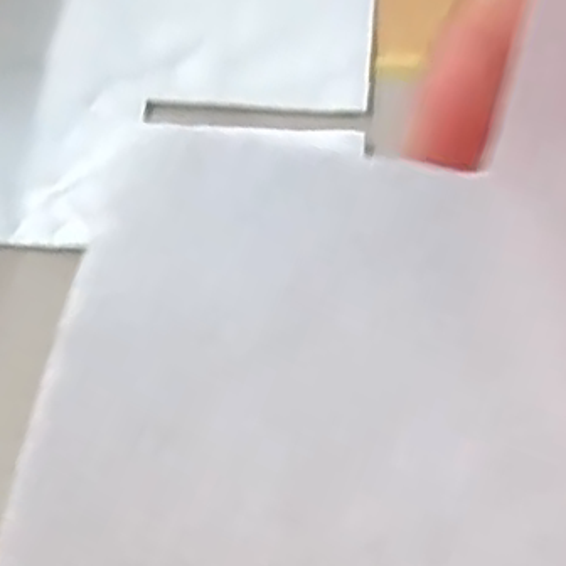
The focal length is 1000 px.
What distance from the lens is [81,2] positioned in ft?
1.435

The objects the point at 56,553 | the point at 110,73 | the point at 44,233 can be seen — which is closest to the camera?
the point at 56,553

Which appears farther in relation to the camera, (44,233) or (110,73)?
(110,73)

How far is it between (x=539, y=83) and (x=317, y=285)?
1.61 inches

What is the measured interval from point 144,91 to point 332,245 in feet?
1.009

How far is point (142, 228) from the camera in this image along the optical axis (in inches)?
4.77

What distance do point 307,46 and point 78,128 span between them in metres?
0.101

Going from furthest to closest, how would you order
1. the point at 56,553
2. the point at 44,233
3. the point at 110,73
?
the point at 110,73, the point at 44,233, the point at 56,553

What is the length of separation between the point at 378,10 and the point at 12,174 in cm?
17.0

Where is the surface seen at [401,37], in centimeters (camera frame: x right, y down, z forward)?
(5.1, -10.5, 42.7)

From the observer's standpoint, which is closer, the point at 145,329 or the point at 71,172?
the point at 145,329

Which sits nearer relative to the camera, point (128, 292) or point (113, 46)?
point (128, 292)

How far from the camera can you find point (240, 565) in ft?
0.352

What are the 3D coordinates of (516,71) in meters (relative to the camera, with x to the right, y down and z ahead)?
(0.030, -0.027, 0.129)

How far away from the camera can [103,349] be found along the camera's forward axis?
0.114m

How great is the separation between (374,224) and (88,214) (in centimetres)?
27.9

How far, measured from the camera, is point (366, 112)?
40.5cm

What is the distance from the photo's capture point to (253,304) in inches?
4.67

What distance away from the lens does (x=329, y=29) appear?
41.9 centimetres

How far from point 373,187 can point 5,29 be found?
352 millimetres

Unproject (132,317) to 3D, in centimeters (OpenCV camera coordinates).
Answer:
(-1.8, 0.4, 11.6)

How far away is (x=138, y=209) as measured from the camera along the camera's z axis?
0.402ft

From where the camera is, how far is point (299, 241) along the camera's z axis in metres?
0.121
